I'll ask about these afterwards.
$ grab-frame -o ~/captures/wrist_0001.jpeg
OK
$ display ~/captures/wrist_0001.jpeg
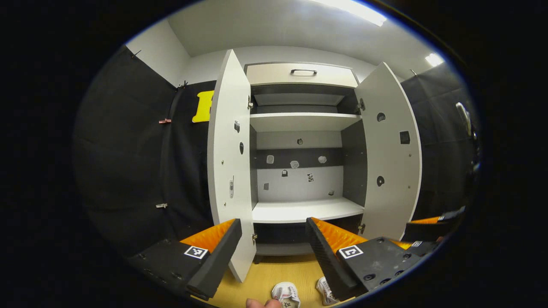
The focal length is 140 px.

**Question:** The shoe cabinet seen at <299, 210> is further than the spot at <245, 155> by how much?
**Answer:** 9.8 centimeters.

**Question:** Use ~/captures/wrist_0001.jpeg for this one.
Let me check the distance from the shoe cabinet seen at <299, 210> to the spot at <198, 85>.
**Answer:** 132.5 centimeters.

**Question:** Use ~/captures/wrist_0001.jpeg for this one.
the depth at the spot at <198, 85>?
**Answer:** 95.0 centimeters.

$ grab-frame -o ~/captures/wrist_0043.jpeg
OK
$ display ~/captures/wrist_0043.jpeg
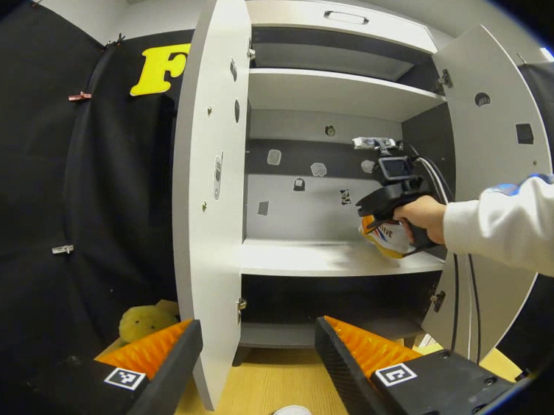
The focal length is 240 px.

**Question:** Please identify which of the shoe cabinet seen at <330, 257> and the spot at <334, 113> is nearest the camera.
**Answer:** The shoe cabinet seen at <330, 257>.

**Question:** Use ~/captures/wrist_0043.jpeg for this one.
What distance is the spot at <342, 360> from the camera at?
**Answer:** 9.2 centimeters.

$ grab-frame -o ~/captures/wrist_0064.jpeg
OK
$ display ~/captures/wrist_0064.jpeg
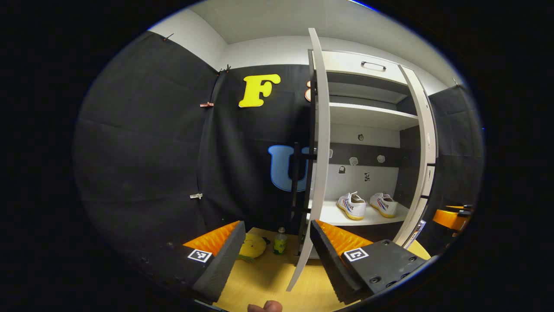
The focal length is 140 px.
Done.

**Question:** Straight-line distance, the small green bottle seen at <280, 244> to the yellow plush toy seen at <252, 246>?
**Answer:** 13.6 centimeters.

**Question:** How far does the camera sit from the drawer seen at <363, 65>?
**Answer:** 36.7 centimeters.

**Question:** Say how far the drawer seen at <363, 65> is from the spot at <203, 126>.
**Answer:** 102.7 centimeters.

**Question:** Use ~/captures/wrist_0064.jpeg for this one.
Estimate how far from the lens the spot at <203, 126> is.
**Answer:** 86.2 centimeters.

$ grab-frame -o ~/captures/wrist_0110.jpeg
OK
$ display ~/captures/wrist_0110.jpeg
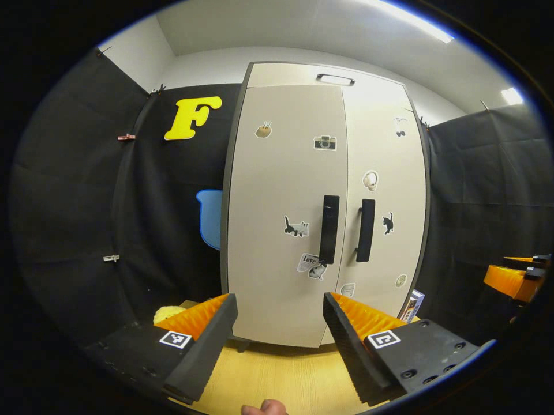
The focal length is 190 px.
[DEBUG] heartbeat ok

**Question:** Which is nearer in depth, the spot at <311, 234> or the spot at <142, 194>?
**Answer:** The spot at <311, 234>.

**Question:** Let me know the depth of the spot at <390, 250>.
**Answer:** 36.8 centimeters.

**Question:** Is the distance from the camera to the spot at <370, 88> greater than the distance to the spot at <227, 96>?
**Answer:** No.

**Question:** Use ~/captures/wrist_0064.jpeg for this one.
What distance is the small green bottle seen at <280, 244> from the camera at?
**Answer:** 53.9 centimeters.

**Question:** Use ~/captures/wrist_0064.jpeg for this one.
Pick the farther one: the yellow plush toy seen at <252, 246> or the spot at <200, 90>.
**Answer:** The spot at <200, 90>.

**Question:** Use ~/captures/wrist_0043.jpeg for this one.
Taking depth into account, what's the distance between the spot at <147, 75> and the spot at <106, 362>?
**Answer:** 108.3 centimeters.

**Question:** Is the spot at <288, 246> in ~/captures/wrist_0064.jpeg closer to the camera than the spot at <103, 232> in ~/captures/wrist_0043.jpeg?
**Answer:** Yes.

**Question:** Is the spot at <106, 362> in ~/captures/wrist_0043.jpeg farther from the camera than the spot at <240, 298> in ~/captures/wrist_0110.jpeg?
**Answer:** No.

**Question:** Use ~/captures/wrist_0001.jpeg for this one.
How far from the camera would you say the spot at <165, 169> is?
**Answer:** 76.9 centimeters.

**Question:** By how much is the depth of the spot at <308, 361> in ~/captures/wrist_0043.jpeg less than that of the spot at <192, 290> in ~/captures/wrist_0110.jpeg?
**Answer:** 28.3 centimeters.

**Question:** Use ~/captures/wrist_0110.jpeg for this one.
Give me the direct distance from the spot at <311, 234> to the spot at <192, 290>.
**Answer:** 75.0 centimeters.

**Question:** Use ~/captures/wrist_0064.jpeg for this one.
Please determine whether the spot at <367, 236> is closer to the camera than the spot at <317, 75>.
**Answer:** No.

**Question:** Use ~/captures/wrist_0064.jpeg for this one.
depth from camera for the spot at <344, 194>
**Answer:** 64.2 centimeters.

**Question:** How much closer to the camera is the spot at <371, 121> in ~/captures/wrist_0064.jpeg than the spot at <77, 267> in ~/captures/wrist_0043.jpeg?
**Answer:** 13.5 centimeters.

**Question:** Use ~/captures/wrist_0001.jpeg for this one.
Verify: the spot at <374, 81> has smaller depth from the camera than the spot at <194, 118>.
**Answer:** Yes.

